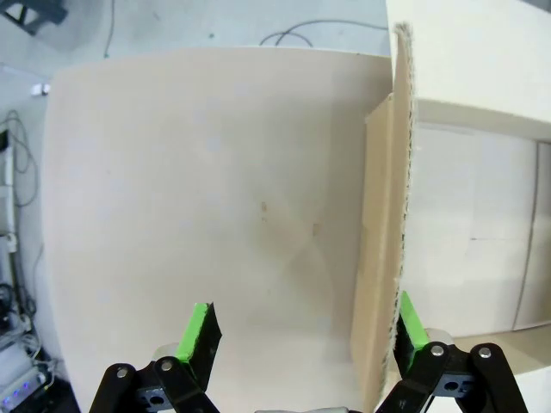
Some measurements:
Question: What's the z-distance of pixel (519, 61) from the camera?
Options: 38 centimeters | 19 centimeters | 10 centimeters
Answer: 19 centimeters

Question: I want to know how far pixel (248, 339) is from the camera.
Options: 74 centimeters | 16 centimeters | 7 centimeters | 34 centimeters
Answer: 34 centimeters

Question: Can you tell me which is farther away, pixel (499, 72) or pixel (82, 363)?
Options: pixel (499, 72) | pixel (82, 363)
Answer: pixel (82, 363)

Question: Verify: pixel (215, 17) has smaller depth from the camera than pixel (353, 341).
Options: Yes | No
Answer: No

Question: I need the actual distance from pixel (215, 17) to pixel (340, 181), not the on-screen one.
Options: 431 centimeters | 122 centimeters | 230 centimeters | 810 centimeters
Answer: 122 centimeters

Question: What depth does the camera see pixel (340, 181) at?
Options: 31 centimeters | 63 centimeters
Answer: 31 centimeters

